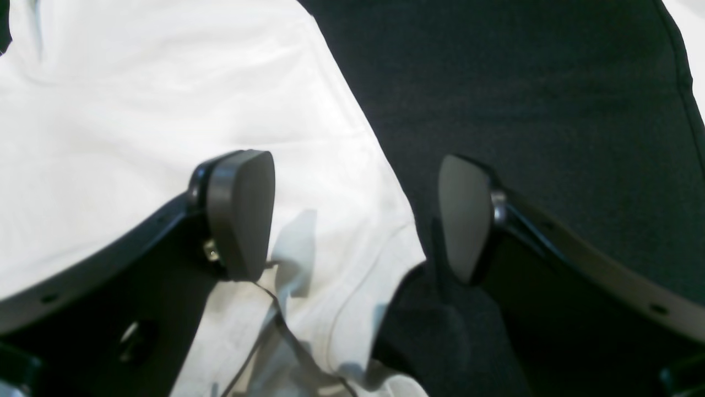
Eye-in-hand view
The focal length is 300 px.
Quick check: how far is the surface at (492, 121) from the surface at (248, 59) in cm? 15.9 centimeters
From the camera, how far is the surface at (225, 98) in cm? 19.0 centimeters
the depth at the surface at (475, 212) in cm? 8.1 centimeters
Is the separation between the surface at (492, 121) and the camera under 30 centimeters? Write 1 for yes and 0 for no. 1
Tell me which of the surface at (586, 212) and the surface at (248, 59) is more distant from the lens. The surface at (248, 59)
please estimate depth for the surface at (522, 297)
Use cm. 6.9 centimeters
